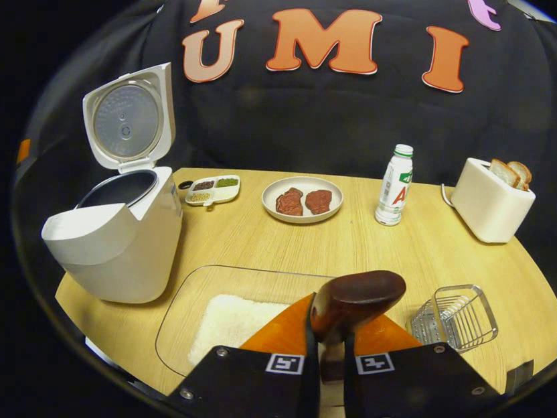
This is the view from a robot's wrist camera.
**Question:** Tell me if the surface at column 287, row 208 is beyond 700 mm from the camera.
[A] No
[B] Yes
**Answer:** A

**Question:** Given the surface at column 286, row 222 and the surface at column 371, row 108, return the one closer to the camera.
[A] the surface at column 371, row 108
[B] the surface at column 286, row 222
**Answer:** B

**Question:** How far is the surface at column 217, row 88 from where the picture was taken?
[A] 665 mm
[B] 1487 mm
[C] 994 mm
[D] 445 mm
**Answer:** A

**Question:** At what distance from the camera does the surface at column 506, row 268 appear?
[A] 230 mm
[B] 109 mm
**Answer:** A

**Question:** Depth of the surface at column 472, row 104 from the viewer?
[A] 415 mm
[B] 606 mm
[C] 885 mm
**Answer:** A

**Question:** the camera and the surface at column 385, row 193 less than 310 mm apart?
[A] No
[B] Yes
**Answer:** A

